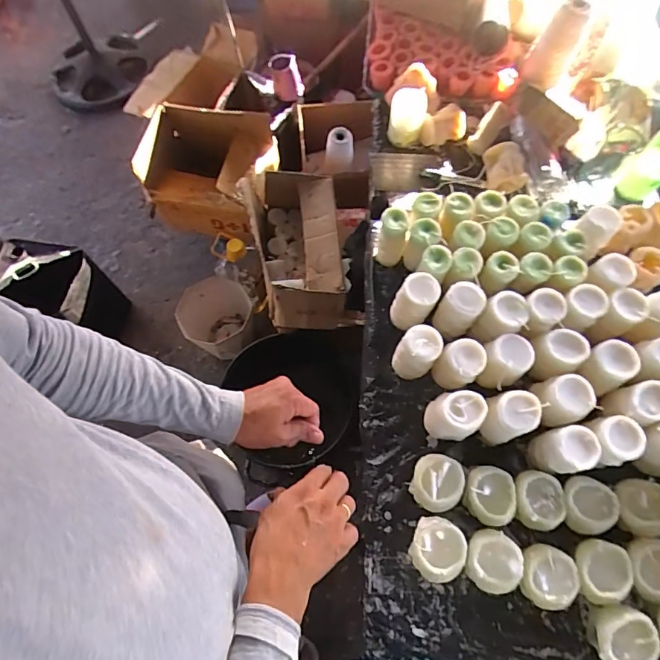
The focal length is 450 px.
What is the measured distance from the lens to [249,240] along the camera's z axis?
1370 mm

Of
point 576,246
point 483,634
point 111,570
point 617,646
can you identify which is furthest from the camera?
point 576,246

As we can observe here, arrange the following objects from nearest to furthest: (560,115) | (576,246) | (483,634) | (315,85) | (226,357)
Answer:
1. (483,634)
2. (576,246)
3. (560,115)
4. (226,357)
5. (315,85)

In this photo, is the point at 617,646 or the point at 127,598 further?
the point at 617,646

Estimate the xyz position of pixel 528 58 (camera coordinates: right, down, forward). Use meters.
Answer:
(0.432, -0.591, 0.971)

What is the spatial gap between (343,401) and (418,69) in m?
0.83

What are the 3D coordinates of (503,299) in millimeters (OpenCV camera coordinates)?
(269, -48, 693)

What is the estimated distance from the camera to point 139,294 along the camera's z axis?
4.970 feet

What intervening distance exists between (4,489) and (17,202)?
1.83 meters

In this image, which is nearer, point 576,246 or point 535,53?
point 576,246

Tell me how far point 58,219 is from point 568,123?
162.9 centimetres

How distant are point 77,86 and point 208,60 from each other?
605 mm

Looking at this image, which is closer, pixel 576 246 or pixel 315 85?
pixel 576 246

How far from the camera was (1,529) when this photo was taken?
8.34 inches

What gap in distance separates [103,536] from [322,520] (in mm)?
232

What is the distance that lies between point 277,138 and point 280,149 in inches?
1.35

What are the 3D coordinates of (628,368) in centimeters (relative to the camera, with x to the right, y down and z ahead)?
(44.0, 5.7, 65.9)

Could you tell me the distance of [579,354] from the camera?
66.2cm

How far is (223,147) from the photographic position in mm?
1343

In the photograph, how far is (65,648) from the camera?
0.738 feet

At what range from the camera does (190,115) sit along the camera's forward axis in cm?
128.9

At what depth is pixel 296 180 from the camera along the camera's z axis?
3.799ft

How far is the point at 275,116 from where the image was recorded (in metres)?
1.32
